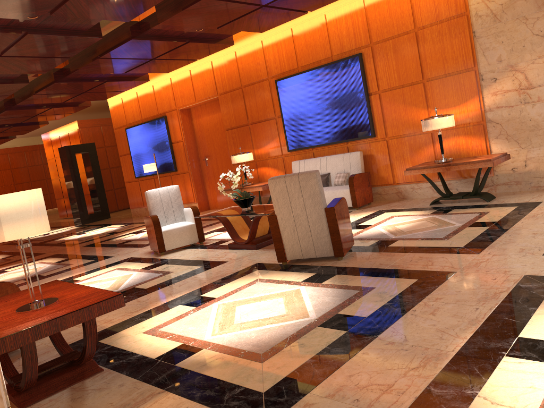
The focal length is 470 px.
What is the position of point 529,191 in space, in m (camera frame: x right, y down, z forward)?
(3.64, 0.09, 6.66)

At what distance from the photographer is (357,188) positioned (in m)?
7.80

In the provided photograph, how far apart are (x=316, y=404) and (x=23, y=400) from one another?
1844 millimetres

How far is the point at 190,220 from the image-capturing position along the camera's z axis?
7.34 m

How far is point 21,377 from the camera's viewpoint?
2.99 meters

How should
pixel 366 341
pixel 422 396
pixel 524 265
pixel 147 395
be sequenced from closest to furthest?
pixel 422 396
pixel 147 395
pixel 366 341
pixel 524 265

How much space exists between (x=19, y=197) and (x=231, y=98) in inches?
308

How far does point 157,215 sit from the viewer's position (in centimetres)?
735

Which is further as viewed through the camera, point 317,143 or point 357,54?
point 317,143

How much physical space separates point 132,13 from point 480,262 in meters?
5.00

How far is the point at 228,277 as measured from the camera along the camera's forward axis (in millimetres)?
4967

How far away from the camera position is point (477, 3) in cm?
674

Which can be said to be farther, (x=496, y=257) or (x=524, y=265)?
(x=496, y=257)

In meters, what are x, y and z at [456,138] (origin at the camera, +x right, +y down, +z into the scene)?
(2.84, -0.72, 7.23)

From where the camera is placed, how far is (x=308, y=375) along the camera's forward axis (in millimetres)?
2561

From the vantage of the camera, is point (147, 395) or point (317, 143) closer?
point (147, 395)

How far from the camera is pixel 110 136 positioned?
1767cm

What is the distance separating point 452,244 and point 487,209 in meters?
1.66

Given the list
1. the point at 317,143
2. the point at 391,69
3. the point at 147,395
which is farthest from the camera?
the point at 317,143

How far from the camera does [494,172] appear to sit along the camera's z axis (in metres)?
6.99

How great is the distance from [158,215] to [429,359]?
5.53 m

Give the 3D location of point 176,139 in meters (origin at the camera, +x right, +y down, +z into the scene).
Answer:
(-2.42, -1.15, 11.97)

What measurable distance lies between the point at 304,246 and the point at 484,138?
12.2 ft
